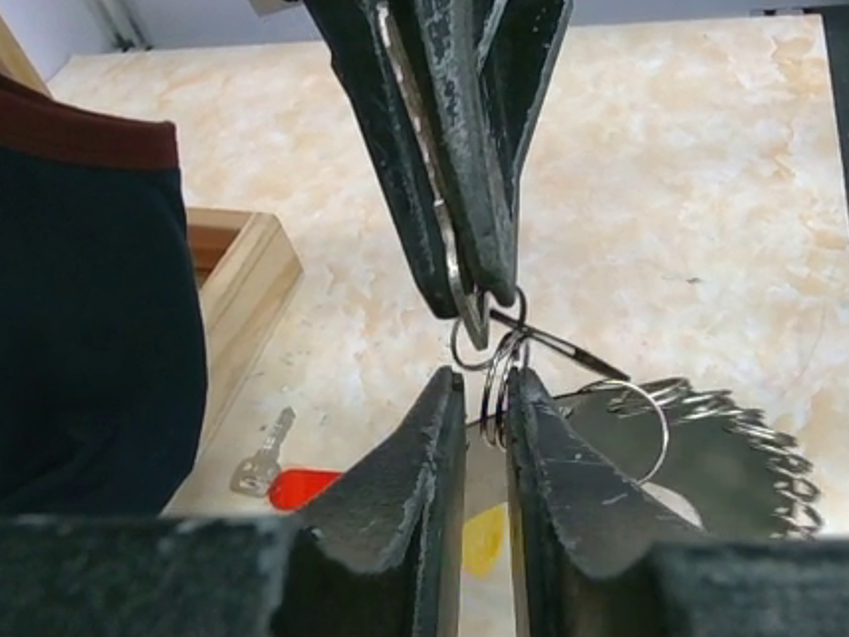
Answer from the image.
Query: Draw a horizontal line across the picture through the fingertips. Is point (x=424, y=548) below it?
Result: Yes.
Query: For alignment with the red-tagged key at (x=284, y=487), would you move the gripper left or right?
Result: Left.
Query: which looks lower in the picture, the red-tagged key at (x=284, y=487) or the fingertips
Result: The red-tagged key at (x=284, y=487).
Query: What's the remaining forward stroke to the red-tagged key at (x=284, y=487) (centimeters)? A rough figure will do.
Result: Approx. 9 cm.
